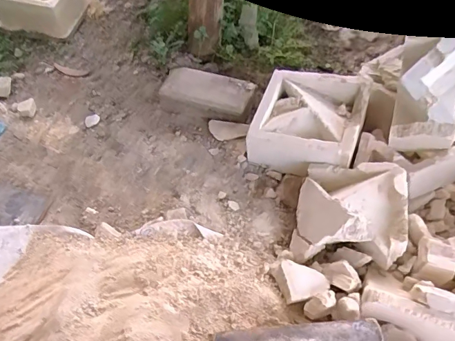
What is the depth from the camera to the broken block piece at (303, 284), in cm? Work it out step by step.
Edges: (282, 259), (304, 301)
Physical size across the line of sight ≈ 7.9 cm
Apparent size = √((304 - 282)² + (301 - 259)²) = 47 px
Focal length ≈ 410 px
Distance = focal length × physical size / apparent size = 410 × 7.9 / 47 = 68.9 cm
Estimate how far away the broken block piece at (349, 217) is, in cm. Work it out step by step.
Edges: (296, 216), (408, 216)
Physical size across the line of sight ≈ 19.6 cm
Apparent size = 408 - 296 = 112 px
Distance = focal length × physical size / apparent size = 410 × 19.6 / 112 = 71.8 cm
